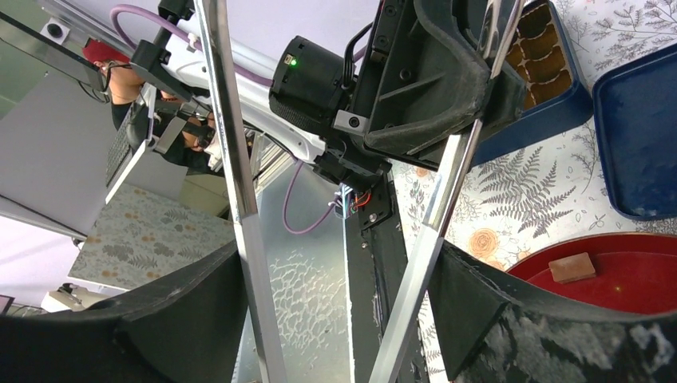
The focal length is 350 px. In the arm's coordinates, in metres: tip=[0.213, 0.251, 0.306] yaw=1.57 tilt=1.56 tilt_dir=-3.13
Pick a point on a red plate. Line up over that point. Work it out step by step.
Red plate: pixel (633, 257)
Spot straight below the gripper: (581, 357)
Error right in the picture ≈ 0.073 m
Error up in the picture ≈ 0.072 m
Picture right, in the arm's axes = (cos(yaw), sin(yaw)) = (cos(1.57), sin(1.57)) = (0.001, 1.000)
Picture up, in the arm's axes = (-sin(yaw), cos(yaw)) = (-1.000, 0.001)
Move = error right * picture right + error up * picture up = 0.073 * (0.001, 1.000) + 0.072 * (-1.000, 0.001) = (-0.072, 0.073) m
New position = tip + move = (0.213, 0.251) + (-0.072, 0.073) = (0.141, 0.324) m
Length of the move = sqrt((-0.072)^2 + 0.073^2) = 0.103 m
Lined up before moving (within 0.02 m)? 0.103 >= 0.02, so no
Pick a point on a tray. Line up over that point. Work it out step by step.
Tray: pixel (635, 89)
Spot straight below the gripper: (581, 357)
Error right in the picture ≈ 0.154 m
Error up in the picture ≈ 0.244 m
Picture right, in the arm's axes = (cos(yaw), sin(yaw)) = (cos(1.57), sin(1.57)) = (0.001, 1.000)
Picture up, in the arm's axes = (-sin(yaw), cos(yaw)) = (-1.000, 0.001)
Move = error right * picture right + error up * picture up = 0.154 * (0.001, 1.000) + 0.244 * (-1.000, 0.001) = (-0.244, 0.154) m
New position = tip + move = (0.213, 0.251) + (-0.244, 0.154) = (-0.031, 0.405) m
Length of the move = sqrt((-0.244)^2 + 0.154^2) = 0.289 m
Lined up before moving (within 0.02 m)? 0.289 >= 0.02, so no
